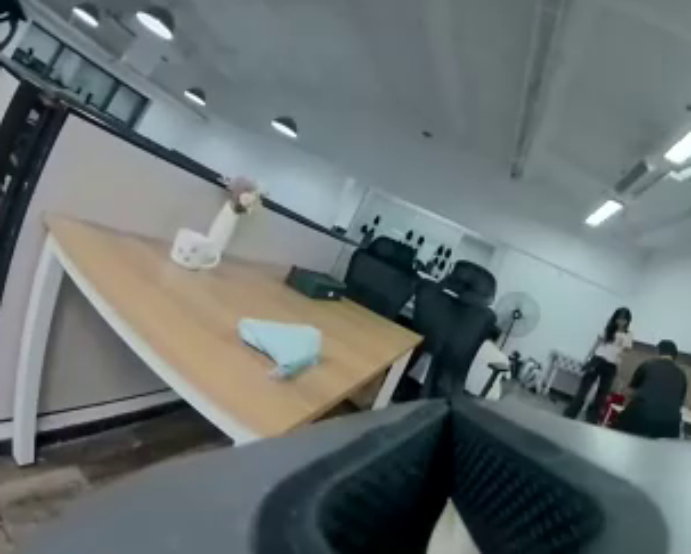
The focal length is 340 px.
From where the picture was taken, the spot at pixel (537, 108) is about 3.28 m away.
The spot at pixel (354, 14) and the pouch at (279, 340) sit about 4.46 m from each other.
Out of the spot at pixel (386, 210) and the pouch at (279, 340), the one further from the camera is the spot at pixel (386, 210).
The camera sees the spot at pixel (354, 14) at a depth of 3.63 m.
